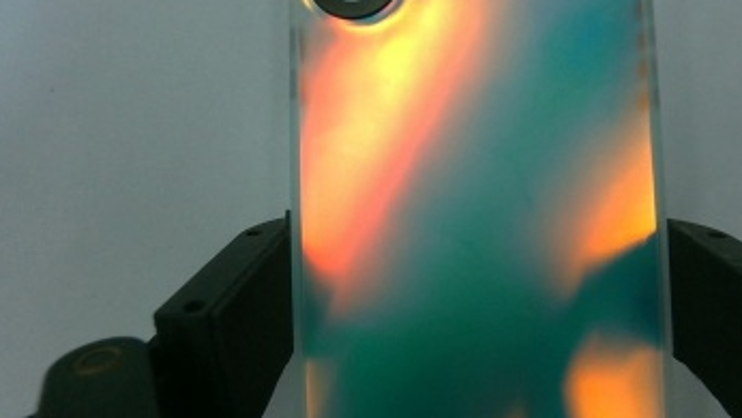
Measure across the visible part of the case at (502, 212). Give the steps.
Real size ~ 6.6 cm
Endpoints: (301, 212), (659, 212)
Size in pixels = 659 - 301 = 358 px
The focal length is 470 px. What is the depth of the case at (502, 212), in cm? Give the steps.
Depth = focal length * real size / size in pixels = 470 * 6.6 / 358 = 8.7 cm
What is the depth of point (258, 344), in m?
0.073
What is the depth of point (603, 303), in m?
0.085
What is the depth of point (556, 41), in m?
0.087
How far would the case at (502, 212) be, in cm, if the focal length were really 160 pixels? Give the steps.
Depth = focal length * real size / size in pixels = 160 * 6.6 / 358 = 2.9 cm
